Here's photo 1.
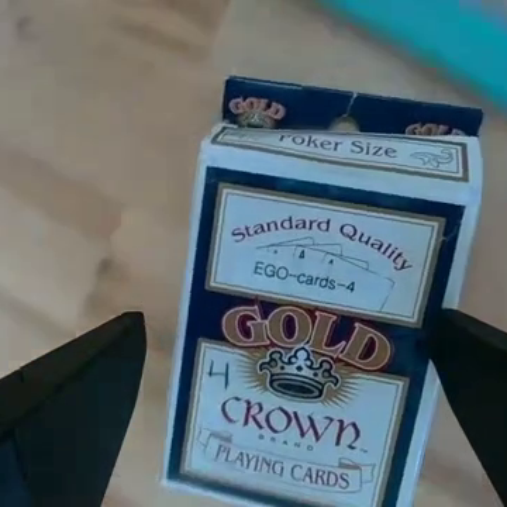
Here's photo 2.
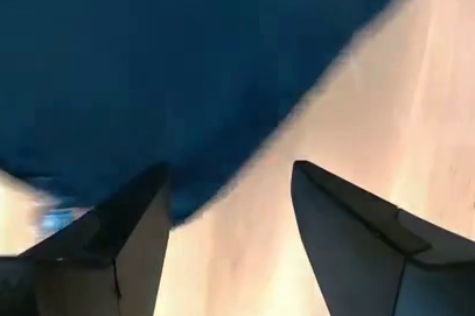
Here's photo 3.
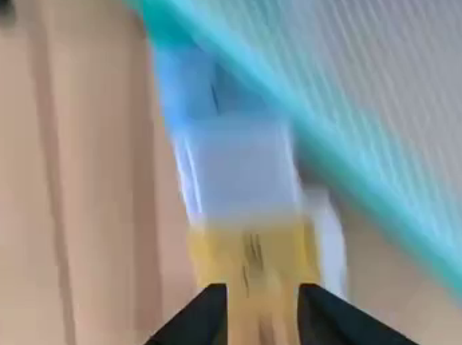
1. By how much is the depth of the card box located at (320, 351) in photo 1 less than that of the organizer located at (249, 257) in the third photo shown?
0.05 meters
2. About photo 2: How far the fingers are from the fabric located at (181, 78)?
0.09 meters
